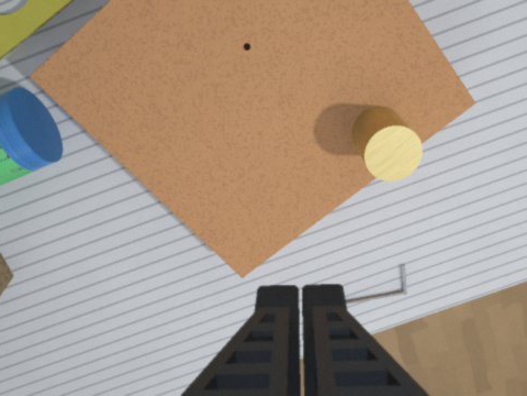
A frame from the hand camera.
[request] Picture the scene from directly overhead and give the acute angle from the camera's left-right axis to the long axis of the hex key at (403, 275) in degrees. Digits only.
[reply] 10
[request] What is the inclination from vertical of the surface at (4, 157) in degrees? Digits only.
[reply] 75
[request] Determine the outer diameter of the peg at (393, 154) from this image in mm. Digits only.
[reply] 36
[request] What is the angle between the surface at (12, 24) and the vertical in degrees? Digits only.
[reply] 90
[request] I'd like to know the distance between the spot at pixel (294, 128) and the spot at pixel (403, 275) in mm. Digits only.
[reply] 184
